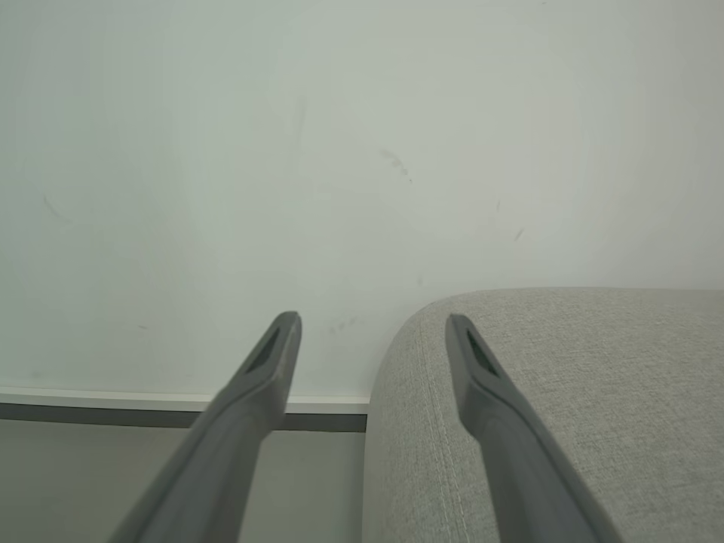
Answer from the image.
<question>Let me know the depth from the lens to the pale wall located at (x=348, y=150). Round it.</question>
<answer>43 centimetres</answer>
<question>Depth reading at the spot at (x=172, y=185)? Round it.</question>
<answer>45 centimetres</answer>
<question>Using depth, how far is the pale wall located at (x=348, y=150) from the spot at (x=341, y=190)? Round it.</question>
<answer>5 centimetres</answer>
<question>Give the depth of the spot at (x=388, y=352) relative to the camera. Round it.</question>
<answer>34 centimetres</answer>
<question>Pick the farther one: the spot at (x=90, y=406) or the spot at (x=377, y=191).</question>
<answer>the spot at (x=90, y=406)</answer>
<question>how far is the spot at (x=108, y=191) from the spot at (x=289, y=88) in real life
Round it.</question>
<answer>25 centimetres</answer>
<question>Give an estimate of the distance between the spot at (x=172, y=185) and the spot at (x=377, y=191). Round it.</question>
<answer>24 centimetres</answer>
